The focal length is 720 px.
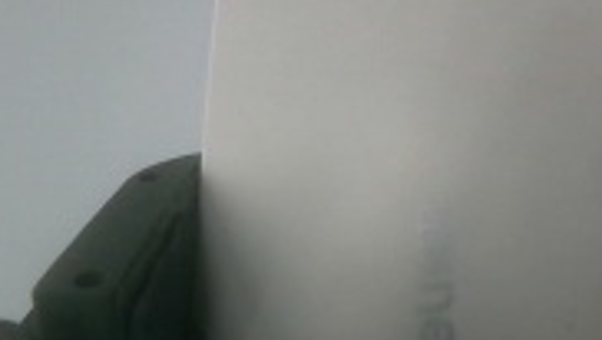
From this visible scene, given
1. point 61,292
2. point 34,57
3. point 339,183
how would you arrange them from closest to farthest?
point 61,292 < point 339,183 < point 34,57

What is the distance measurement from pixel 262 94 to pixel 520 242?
3.8cm

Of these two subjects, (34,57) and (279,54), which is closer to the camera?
(279,54)

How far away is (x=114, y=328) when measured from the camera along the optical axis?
0.069 m

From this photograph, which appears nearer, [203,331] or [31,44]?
[203,331]

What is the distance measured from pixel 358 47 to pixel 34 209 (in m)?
0.068

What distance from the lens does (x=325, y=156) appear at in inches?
3.57

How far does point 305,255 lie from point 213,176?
0.016 meters

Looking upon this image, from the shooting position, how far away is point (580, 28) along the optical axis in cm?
9.2

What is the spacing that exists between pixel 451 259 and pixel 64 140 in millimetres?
77

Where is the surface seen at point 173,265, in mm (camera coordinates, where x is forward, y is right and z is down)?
(81, -14, 11)

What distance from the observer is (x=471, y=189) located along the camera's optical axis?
0.087 m

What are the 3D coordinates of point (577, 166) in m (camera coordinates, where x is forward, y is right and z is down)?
(0.087, 0.034, 0.000)

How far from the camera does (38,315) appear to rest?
7.0 cm

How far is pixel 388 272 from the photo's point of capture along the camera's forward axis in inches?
3.38

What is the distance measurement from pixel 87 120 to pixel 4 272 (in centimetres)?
3.0

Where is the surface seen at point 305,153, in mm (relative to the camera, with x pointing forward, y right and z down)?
(91, 1, -2)

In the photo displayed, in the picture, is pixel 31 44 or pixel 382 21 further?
pixel 31 44

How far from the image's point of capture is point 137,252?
0.249 feet

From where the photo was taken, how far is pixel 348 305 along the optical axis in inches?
3.36

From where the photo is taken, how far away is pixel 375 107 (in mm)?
92

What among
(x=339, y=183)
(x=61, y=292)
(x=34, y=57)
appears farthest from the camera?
(x=34, y=57)
